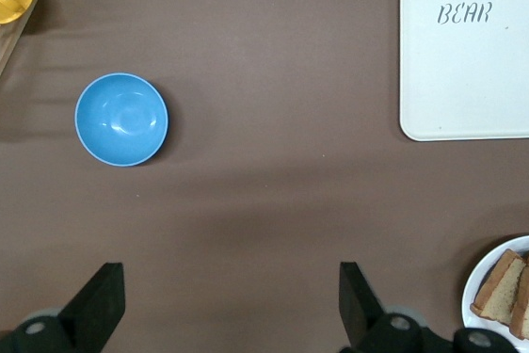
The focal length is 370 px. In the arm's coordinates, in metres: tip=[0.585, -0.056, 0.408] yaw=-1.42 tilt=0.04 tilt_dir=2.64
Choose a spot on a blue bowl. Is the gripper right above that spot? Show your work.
Blue bowl: at (120, 109)
Going straight down, the gripper lands at: (256, 141)
Gap right in the image ≈ -0.206 m
Gap up in the image ≈ 0.053 m
Image right, in the arm's axes = (cos(yaw), sin(yaw)) = (cos(-1.42), sin(-1.42)) = (0.150, -0.989)
Image up, in the arm's axes = (-sin(yaw), cos(yaw)) = (0.989, 0.150)
Move = gap right * image right + gap up * image up = -0.206 * (0.150, -0.989) + 0.053 * (0.989, 0.150) = (0.022, 0.212) m
Goal = tip + move = (0.585, -0.056) + (0.022, 0.212) = (0.607, 0.156) m
Length of the move = sqrt(0.022^2 + 0.212^2) = 0.213 m
Lined up (within 0.02 m)? 0.213 >= 0.02, so no
